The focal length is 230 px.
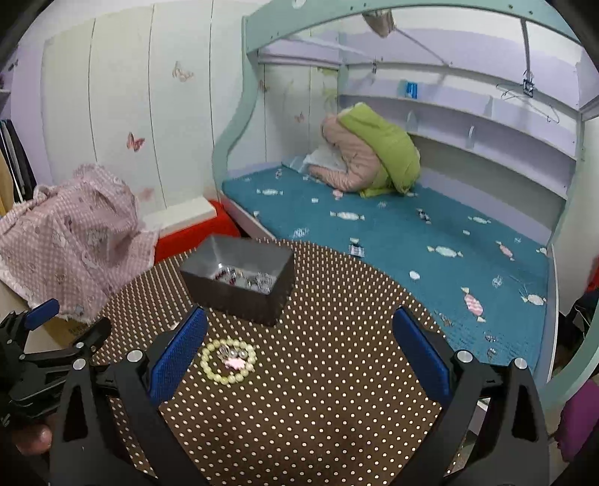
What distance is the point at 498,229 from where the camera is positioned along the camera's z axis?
100.1 cm

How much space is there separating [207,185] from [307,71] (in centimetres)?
119.0

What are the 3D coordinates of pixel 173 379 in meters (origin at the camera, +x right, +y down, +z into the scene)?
(-0.048, 0.052, 0.068)

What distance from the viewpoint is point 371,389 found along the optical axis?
214 mm

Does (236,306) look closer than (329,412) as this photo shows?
No

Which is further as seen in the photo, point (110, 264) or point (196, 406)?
point (110, 264)

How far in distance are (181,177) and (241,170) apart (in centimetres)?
44.3

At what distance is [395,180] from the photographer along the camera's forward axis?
1.239 meters

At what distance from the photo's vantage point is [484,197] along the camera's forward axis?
3.683 ft

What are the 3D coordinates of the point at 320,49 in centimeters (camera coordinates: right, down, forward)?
(16.7, -154.9, 134.5)

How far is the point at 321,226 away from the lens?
1047mm

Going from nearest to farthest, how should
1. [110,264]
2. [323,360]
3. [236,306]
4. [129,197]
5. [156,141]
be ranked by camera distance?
[323,360], [236,306], [110,264], [129,197], [156,141]

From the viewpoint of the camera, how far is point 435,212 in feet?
3.811

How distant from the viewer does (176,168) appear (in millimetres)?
1296

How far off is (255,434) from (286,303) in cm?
19.1

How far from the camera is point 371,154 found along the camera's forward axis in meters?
1.198

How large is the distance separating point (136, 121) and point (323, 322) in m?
1.471

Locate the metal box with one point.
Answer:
(240, 282)
